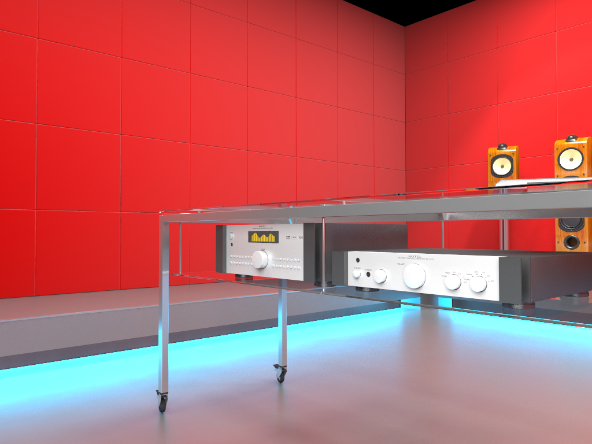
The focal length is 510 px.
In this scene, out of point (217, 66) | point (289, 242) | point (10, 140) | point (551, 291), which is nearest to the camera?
point (551, 291)

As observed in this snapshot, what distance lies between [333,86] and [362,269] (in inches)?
147

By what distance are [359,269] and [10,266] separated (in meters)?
2.47

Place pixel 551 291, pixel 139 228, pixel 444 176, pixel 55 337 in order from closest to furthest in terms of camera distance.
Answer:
pixel 551 291
pixel 55 337
pixel 139 228
pixel 444 176

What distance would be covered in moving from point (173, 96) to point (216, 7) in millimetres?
800

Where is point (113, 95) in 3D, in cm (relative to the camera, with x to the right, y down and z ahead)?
(-117, -81, 328)

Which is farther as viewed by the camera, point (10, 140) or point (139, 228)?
point (139, 228)

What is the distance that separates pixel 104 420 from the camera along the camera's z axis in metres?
1.68

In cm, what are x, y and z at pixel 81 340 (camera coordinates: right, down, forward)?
(-98, 54, 235)

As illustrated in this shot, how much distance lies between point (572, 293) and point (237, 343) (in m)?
2.14

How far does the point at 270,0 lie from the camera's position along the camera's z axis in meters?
4.14

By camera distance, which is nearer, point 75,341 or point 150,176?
point 75,341

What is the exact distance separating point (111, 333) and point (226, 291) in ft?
2.87

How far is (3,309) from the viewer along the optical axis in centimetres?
246

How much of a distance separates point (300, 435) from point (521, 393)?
94 centimetres

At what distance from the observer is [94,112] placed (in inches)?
126

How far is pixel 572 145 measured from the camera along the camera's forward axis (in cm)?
355

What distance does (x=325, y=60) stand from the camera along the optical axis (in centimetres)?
454

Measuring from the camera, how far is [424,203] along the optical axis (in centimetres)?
95

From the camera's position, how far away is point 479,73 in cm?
467

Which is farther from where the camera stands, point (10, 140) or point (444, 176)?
point (444, 176)

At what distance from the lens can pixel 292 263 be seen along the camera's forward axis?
1.29 m

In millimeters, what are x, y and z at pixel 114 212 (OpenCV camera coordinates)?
(-1160, -61, 3271)
